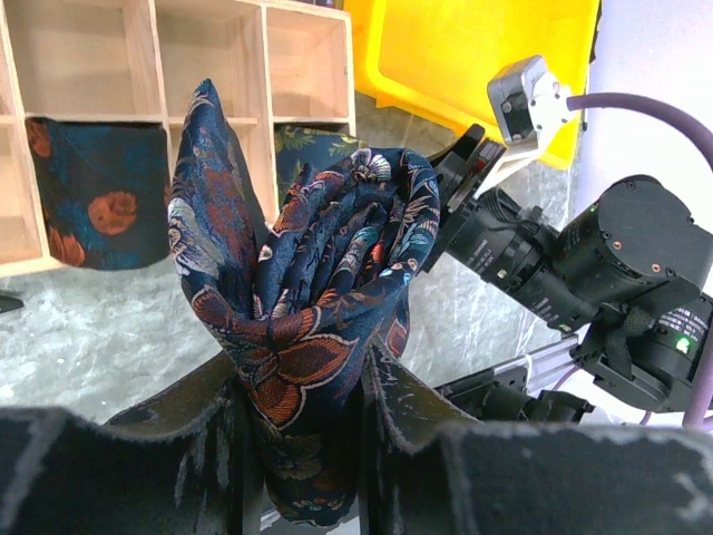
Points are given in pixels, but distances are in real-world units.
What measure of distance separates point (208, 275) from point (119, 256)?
0.162m

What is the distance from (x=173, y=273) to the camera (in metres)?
0.356

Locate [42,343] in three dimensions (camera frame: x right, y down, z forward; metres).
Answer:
(-0.205, 0.050, 0.303)

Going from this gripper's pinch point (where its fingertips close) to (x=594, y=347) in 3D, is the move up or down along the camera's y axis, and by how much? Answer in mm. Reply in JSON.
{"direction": "down", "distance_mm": 35}

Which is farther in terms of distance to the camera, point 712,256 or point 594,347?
point 594,347

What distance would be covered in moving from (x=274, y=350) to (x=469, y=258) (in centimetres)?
26.5

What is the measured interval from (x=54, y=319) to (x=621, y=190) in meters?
0.352

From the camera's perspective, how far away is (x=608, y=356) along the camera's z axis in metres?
0.316

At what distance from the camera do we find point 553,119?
11.16 inches

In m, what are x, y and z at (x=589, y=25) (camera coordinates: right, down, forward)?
(0.290, -0.302, 0.609)

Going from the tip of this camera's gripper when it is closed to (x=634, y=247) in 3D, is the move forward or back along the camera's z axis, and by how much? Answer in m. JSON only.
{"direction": "forward", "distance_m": 0.106}

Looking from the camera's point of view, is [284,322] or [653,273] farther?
[653,273]

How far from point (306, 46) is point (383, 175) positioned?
0.275 m

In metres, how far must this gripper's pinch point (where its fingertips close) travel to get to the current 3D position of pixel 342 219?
0.039

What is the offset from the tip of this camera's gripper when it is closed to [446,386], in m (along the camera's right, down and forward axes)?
(0.127, 0.133, 0.471)

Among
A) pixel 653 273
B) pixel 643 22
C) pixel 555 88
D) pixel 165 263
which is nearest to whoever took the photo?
pixel 653 273

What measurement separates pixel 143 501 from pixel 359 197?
0.310 ft

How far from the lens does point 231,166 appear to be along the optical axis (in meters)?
0.117

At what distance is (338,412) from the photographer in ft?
0.338

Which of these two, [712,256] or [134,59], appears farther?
[134,59]

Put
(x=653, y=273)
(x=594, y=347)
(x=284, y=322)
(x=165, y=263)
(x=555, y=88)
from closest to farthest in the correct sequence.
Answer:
(x=284, y=322), (x=653, y=273), (x=555, y=88), (x=594, y=347), (x=165, y=263)

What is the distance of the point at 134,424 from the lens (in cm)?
6.8

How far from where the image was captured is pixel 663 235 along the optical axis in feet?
0.844

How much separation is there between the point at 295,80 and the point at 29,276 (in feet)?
0.744

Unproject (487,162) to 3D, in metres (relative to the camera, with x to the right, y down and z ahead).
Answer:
(0.082, -0.066, 0.307)

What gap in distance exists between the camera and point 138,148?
225mm

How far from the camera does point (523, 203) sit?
68.7 centimetres
